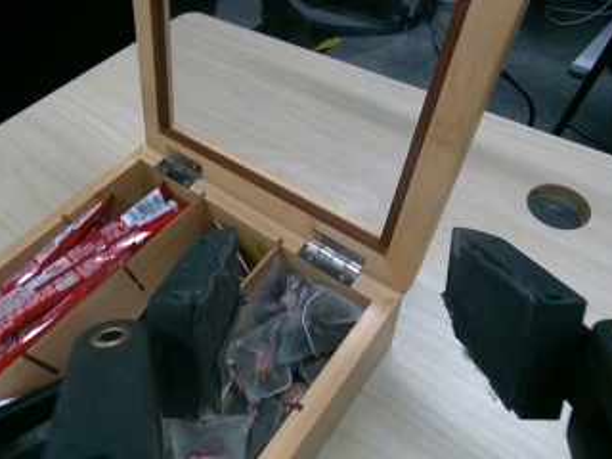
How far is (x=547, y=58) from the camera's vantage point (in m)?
1.483

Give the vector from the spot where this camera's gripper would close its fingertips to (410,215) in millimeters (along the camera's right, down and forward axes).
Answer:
(43, -14, 96)

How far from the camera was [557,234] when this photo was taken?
1.089 ft

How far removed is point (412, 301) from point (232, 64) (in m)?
0.204

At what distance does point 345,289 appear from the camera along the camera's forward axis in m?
0.240

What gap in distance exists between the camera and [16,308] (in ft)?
0.777

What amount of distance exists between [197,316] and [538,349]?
2.19 inches

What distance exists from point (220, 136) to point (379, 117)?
11.6 centimetres

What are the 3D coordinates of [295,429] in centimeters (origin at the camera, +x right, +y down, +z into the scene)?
(-0.5, 9.4, 19.4)

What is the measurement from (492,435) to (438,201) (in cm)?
15.8

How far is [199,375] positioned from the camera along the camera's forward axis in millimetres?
71

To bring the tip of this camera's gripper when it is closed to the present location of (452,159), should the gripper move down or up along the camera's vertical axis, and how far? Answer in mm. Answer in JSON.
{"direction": "up", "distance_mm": 37}

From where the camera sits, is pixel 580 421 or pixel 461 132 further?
pixel 461 132

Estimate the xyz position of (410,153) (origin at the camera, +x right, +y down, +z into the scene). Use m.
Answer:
(0.049, -0.036, 0.195)

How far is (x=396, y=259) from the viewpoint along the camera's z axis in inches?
8.85

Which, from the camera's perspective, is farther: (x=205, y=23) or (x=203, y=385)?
(x=205, y=23)

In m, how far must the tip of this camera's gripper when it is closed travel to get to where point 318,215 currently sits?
0.138

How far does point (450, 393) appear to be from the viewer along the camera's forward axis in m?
0.268

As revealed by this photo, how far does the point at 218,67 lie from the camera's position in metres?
0.255

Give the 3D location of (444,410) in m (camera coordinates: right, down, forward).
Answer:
(0.088, 0.115, 0.262)

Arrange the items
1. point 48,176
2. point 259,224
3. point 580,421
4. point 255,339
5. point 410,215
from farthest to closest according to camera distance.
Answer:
point 48,176 > point 259,224 > point 255,339 > point 410,215 > point 580,421

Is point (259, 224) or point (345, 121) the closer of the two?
point (345, 121)

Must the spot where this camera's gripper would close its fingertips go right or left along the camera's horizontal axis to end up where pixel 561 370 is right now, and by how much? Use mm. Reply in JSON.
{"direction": "right", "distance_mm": 32}

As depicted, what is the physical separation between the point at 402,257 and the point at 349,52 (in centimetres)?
10.9

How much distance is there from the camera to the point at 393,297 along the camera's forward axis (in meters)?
0.231

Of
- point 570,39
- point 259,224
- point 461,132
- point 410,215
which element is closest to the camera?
point 461,132
